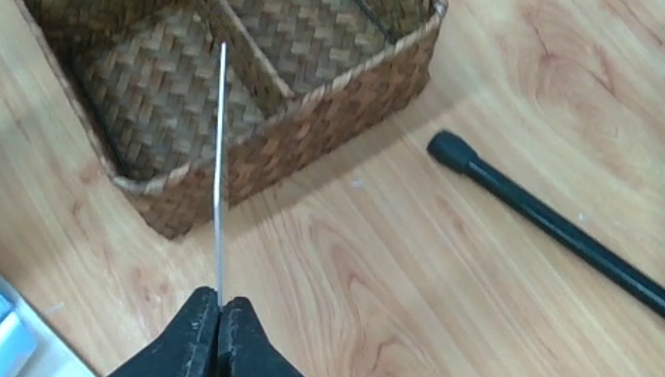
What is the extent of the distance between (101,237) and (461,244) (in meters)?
0.213

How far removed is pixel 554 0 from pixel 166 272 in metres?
0.293

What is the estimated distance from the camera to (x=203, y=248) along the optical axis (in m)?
0.351

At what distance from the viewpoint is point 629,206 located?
361 millimetres

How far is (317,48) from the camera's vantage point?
394 millimetres

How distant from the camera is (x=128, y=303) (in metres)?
0.339

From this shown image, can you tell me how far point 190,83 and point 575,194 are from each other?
0.239 meters

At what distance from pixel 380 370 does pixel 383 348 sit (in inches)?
0.48

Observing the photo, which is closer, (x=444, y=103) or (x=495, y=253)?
(x=495, y=253)

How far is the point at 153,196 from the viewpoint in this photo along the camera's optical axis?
0.945 feet

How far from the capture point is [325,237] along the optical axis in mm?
354

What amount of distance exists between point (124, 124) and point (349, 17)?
16.0cm

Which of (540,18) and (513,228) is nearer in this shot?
(513,228)

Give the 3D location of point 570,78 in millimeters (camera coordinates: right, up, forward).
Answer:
(139, 65, 388)

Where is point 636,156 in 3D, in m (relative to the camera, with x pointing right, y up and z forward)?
(0.170, 0.017, 0.371)

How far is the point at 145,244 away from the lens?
0.351 meters

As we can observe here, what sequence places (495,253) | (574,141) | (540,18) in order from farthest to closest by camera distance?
(540,18) > (574,141) > (495,253)

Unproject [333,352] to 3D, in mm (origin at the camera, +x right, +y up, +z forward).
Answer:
(0, -91, 331)

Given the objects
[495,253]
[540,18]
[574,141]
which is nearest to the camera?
[495,253]

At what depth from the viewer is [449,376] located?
328mm

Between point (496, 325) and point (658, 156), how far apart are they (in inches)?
5.34

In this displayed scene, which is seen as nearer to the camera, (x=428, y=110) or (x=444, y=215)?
(x=444, y=215)

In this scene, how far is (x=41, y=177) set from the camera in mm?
366
